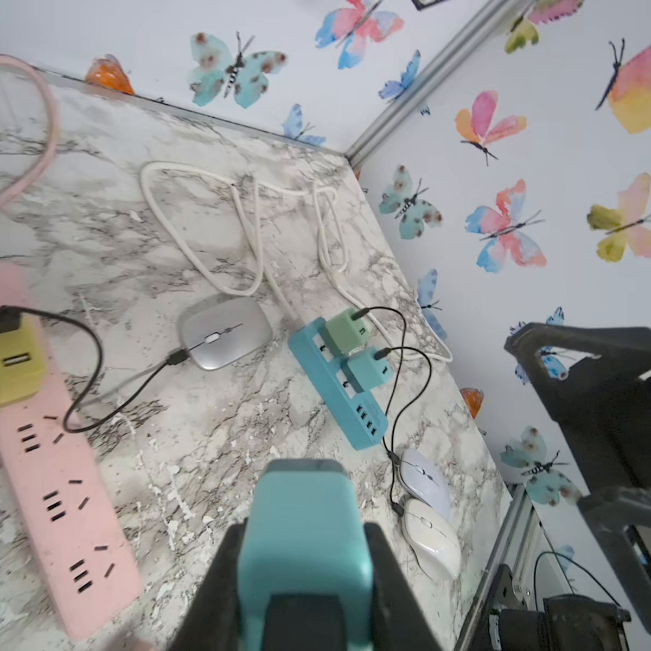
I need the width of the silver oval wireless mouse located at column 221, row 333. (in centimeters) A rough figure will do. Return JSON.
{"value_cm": 6}
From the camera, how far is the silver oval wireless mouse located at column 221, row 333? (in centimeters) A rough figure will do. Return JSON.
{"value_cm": 36}
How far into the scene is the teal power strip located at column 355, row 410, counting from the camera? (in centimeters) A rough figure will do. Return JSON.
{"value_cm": 43}
